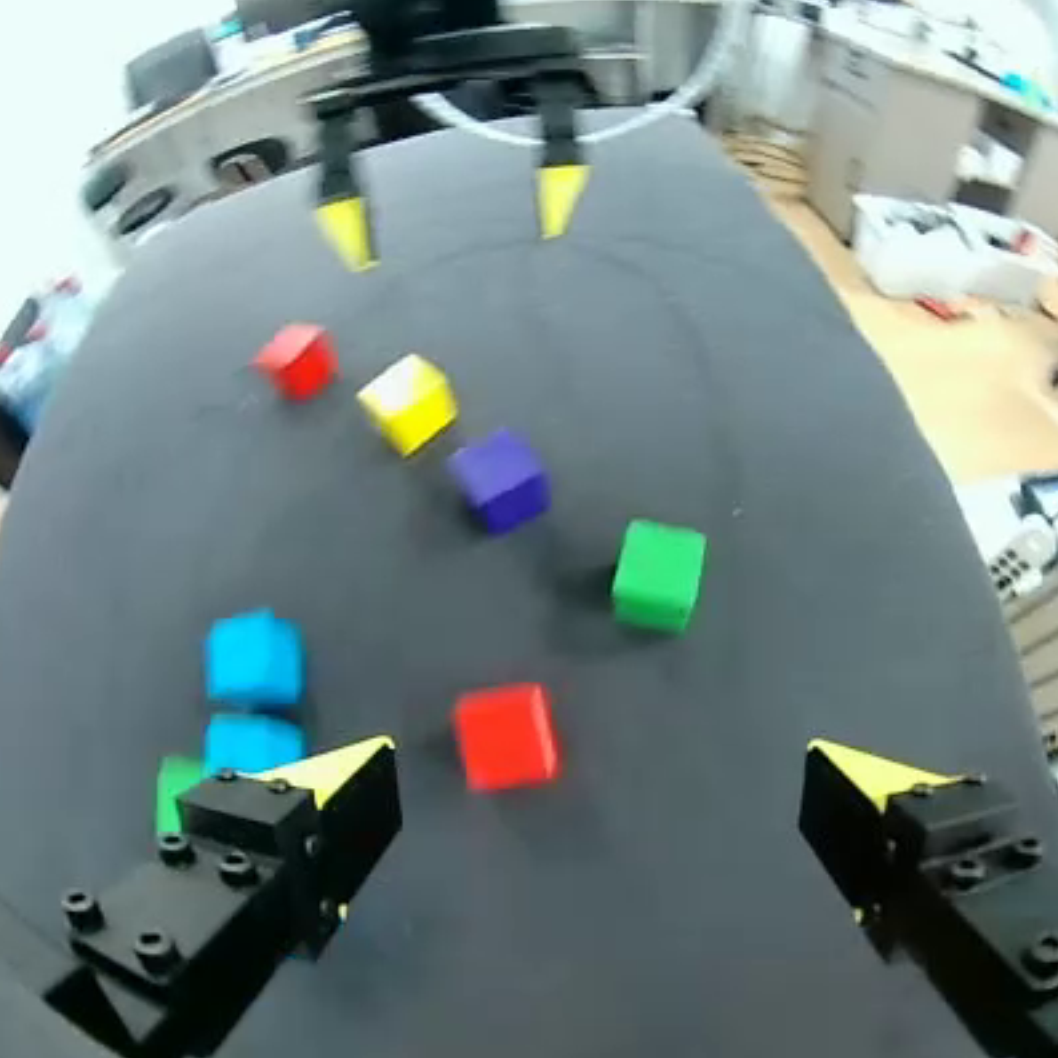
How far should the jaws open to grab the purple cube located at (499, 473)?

33 millimetres.

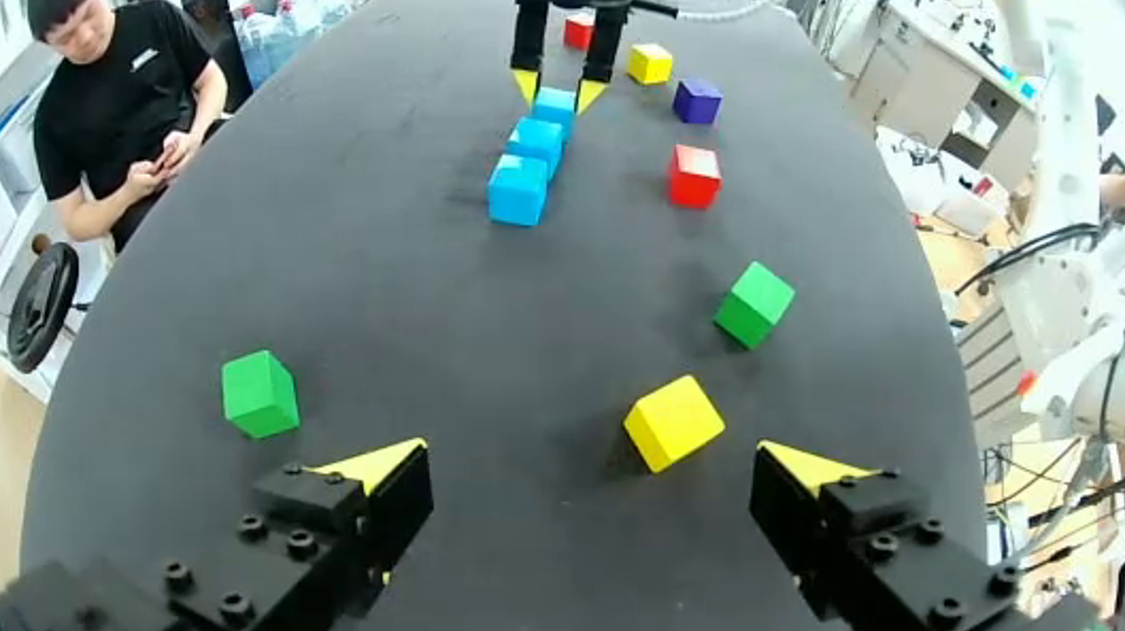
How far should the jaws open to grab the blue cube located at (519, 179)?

35 millimetres.

